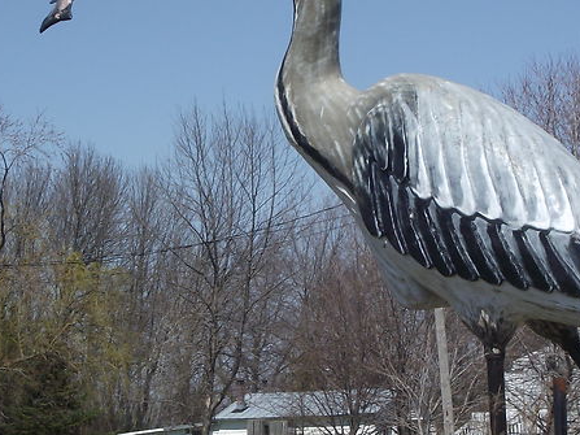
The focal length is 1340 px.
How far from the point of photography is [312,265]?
43032 mm

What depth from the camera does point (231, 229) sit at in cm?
4324

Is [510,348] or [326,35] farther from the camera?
[510,348]

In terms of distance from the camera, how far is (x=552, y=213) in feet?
19.6

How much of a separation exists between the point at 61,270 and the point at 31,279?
0.81 meters

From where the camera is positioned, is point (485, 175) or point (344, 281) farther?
point (344, 281)

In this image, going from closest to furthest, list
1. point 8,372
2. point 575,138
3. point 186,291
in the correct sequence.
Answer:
point 575,138 → point 8,372 → point 186,291

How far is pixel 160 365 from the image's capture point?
153 ft

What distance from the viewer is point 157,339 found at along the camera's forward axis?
46.2 metres

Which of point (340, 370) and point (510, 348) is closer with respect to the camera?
point (510, 348)

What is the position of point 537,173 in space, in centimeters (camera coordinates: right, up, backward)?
(113, 20, -613)

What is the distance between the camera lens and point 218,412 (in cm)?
4522

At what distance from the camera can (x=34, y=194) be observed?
49.0 meters

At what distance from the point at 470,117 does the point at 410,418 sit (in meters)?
23.7

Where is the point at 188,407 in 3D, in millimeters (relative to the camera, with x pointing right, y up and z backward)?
(-3511, -6564, -46451)

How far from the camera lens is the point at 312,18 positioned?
661 cm

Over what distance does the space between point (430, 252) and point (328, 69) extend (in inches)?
44.1

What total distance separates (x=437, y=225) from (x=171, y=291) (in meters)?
41.6

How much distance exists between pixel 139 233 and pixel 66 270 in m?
18.3

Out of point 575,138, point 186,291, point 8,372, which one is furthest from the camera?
point 186,291

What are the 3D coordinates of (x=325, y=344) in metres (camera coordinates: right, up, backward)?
(0.88, -3.21, -33.79)

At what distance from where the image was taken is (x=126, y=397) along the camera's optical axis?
151 ft

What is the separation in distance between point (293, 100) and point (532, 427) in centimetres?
218
